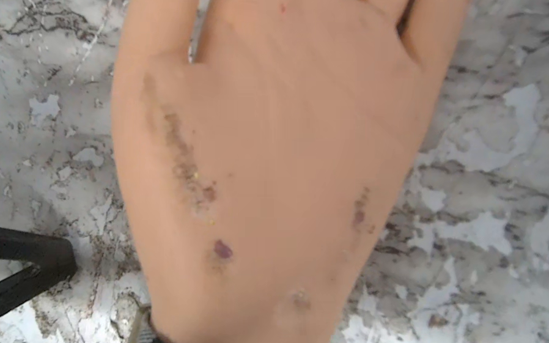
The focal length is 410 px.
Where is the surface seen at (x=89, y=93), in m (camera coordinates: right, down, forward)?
(-0.073, -0.029, 0.153)

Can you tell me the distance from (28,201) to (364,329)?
14.0 cm

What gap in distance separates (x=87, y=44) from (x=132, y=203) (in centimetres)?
8.5

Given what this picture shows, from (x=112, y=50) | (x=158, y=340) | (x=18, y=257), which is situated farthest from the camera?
(x=112, y=50)

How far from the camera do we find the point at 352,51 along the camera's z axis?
0.371 ft

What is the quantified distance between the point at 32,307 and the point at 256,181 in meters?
0.129

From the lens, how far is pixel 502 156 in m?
0.139

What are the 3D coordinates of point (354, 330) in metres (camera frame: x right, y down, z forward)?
(0.026, 0.051, 0.145)

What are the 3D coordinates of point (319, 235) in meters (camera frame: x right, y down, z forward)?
(0.011, 0.016, 0.110)

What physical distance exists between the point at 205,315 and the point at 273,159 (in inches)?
1.56

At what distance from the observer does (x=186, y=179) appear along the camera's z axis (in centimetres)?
9.7

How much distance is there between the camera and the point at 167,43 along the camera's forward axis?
9.7cm

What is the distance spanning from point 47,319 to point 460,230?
0.161 m

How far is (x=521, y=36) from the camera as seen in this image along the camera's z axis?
0.137 m

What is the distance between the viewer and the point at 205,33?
105 millimetres

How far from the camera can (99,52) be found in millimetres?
152

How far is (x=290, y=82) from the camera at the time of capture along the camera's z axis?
0.347 ft

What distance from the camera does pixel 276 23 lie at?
106 mm

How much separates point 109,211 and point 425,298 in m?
0.115

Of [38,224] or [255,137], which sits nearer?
[255,137]

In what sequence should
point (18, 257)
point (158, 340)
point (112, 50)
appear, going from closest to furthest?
point (158, 340)
point (18, 257)
point (112, 50)

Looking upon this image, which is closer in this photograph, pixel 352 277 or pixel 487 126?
pixel 352 277
